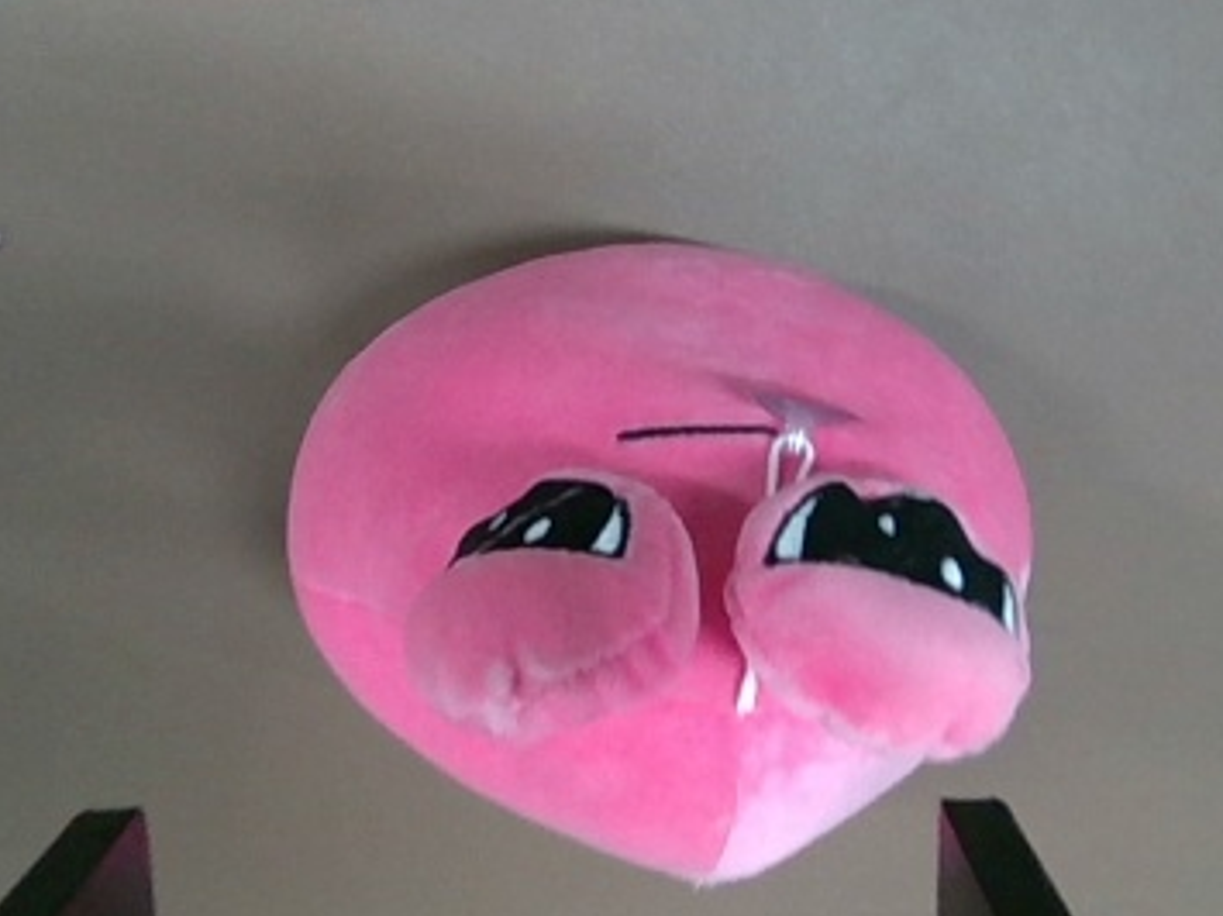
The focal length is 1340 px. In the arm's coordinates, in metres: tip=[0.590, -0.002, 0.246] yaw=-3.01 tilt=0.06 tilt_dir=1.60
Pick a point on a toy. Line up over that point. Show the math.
Toy: pixel (663, 545)
Going straight down, the gripper lands at: (567, 655)
Gap right in the picture ≈ 0.016 m
Gap up in the picture ≈ 0.010 m
Picture right, in the arm's axes = (cos(yaw), sin(yaw)) = (cos(-3.01), sin(-3.01)) = (-0.991, -0.131)
Picture up, in the arm's axes = (-sin(yaw), cos(yaw)) = (0.131, -0.991)
Move = gap right · picture right + gap up · picture up = 0.016 · (-0.991, -0.131) + 0.010 · (0.131, -0.991) = (-0.015, -0.012) m
New position = tip + move = (0.590, -0.002) + (-0.015, -0.012) = (0.575, -0.014) m
Length of the move = √((-0.015)² + (-0.012)²) = 0.019 m
Lined up to begin with (within 0.02 m)? 0.019 < 0.02, so yes
